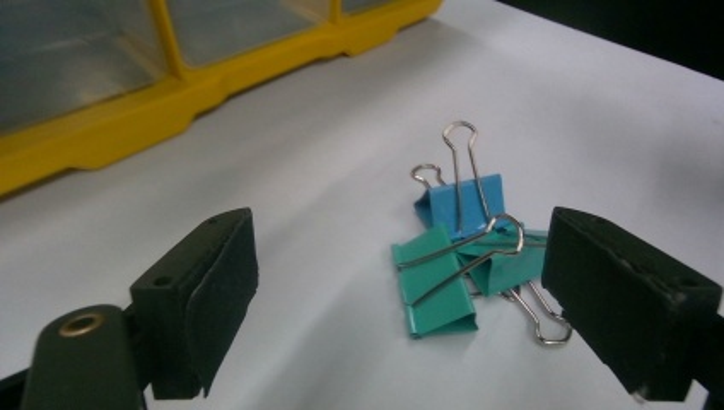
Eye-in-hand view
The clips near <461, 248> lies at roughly 6.4 inches from the camera.
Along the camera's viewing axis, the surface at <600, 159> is 9.3 inches out.
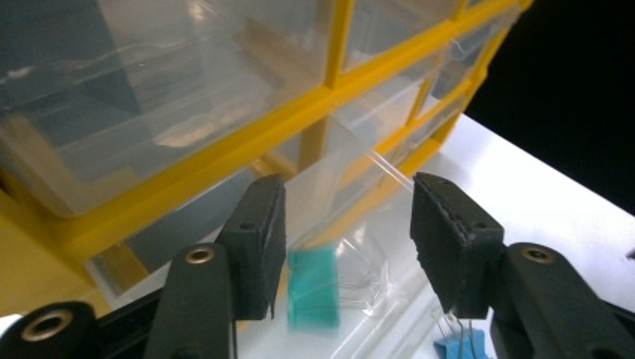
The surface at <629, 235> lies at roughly 15.6 inches from the camera.
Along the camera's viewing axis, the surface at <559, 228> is 15.5 inches out.
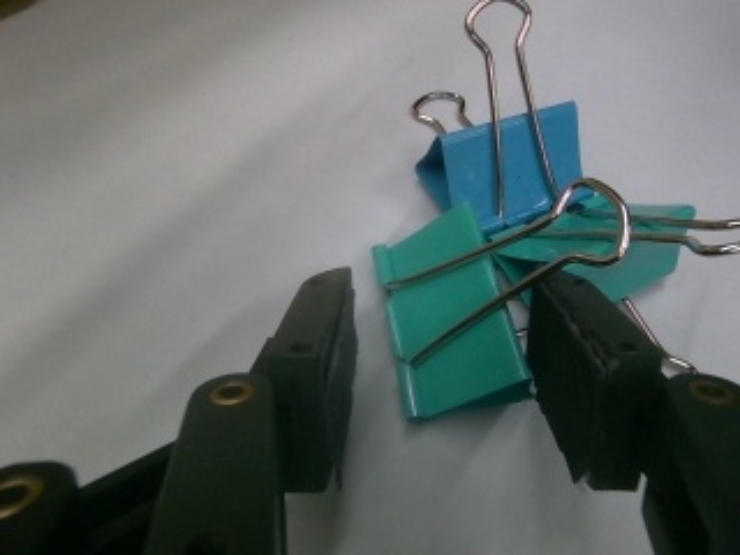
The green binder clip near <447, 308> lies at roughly 4.2 inches from the camera.
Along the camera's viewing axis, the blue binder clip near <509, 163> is 5.0 inches out.
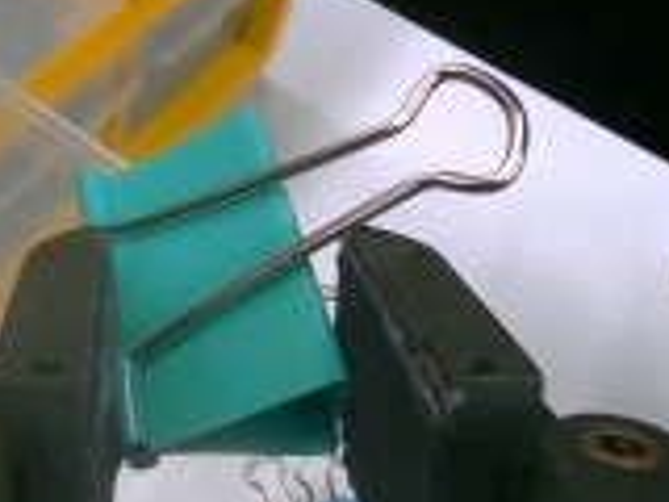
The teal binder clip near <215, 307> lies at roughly 3.7 inches from the camera.
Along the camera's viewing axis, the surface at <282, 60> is 19.5 inches out.
